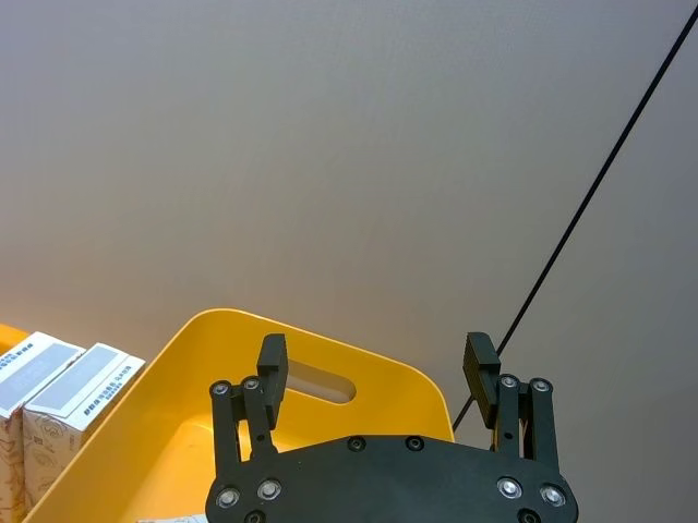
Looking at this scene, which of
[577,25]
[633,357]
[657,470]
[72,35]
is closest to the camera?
[577,25]

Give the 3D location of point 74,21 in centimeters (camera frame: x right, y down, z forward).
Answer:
(-17.3, -15.1, 26.6)

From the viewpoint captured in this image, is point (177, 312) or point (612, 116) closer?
point (612, 116)

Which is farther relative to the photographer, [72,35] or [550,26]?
[72,35]

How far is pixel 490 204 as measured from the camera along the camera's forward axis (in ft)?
0.947

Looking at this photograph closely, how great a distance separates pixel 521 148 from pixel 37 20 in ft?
1.039

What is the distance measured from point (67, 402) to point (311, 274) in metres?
0.169

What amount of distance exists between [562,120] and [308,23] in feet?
0.545

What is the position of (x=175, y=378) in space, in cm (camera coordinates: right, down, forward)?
(-12.9, 8.6, 31.2)

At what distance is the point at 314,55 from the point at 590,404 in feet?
1.107

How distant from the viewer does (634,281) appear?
0.301m

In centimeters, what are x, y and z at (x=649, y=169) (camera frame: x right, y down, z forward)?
(19.0, -5.9, 27.0)

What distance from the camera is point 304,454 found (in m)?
0.119

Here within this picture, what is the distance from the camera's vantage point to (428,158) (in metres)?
0.280

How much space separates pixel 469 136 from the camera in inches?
10.72

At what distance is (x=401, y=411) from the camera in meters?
0.352

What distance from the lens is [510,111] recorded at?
264mm

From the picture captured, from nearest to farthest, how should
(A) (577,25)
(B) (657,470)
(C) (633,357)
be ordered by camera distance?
(A) (577,25), (C) (633,357), (B) (657,470)

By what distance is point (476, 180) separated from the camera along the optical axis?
0.929ft

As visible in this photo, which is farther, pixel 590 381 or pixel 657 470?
pixel 657 470

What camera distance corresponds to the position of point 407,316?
33.0 cm

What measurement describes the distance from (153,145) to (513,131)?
0.239m

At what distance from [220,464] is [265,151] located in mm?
212
